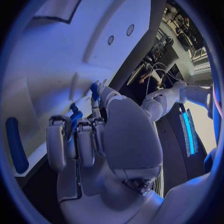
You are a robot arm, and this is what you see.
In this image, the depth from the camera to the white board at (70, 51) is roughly 0.051 m.
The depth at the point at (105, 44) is 0.073 m.
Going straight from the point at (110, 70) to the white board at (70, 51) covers 0.120 m.
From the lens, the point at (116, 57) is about 0.125 m away.
